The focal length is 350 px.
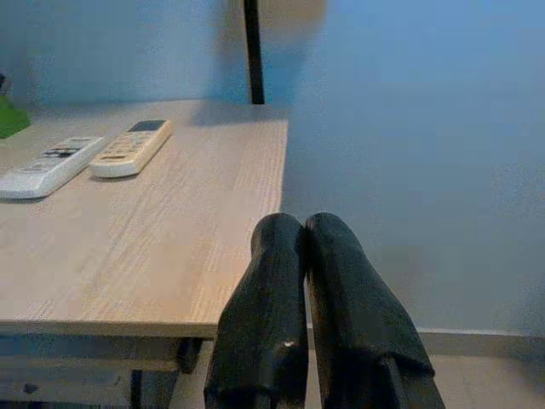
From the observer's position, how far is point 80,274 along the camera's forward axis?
0.775ft

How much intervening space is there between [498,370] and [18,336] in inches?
40.59

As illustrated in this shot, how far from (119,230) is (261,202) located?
0.117 metres

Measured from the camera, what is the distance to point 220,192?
0.322 m

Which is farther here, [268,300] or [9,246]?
[9,246]

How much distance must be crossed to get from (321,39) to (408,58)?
0.139 meters

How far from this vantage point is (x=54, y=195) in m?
0.333

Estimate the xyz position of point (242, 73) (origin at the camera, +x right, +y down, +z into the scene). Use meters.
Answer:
(-0.055, -0.214, 0.563)

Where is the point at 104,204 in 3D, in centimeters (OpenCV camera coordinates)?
(-15.5, 0.0, 31.2)

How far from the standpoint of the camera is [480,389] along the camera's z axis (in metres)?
0.839

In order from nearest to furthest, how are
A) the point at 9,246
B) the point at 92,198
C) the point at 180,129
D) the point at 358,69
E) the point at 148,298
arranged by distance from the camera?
the point at 148,298 < the point at 9,246 < the point at 92,198 < the point at 180,129 < the point at 358,69

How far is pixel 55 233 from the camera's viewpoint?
277mm

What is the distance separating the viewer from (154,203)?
12.23 inches

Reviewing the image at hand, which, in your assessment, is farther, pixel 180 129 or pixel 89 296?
pixel 180 129

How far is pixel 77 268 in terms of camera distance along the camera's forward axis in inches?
9.49

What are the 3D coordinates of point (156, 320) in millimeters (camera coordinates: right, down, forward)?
(-70, 67, 201)

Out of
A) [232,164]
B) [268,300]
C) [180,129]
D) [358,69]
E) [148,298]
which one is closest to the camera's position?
[268,300]

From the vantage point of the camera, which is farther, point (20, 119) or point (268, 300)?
point (20, 119)

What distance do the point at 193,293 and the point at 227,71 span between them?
44.2 centimetres

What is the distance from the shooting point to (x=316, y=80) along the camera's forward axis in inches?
22.01

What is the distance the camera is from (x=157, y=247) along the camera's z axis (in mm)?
257

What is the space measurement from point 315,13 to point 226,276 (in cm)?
44.0

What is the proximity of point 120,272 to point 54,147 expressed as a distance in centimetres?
23.8
